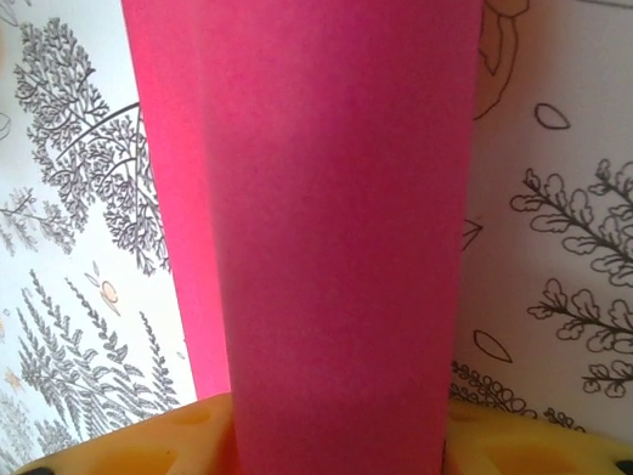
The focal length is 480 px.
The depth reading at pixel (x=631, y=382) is 6.5 centimeters.
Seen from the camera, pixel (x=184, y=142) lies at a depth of 10.0 centimeters.
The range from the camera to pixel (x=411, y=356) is 6.1 centimeters.
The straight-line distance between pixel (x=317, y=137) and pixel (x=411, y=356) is 3.1 centimeters.
